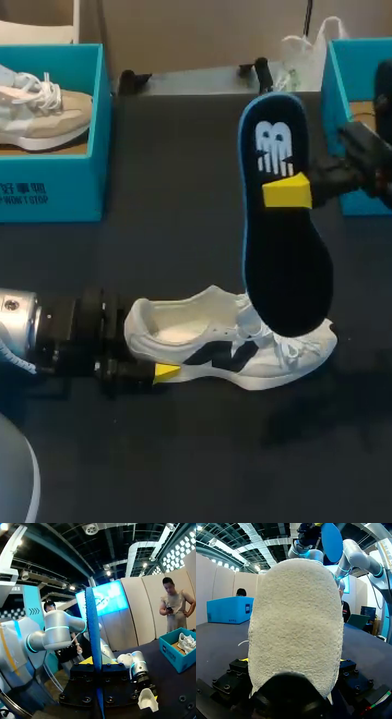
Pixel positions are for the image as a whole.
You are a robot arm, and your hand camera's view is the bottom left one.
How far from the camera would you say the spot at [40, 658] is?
About 0.45 m.

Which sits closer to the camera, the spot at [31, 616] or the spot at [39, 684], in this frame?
The spot at [39, 684].

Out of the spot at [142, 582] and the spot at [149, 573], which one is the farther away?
The spot at [149, 573].

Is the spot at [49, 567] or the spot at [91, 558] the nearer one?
The spot at [49, 567].

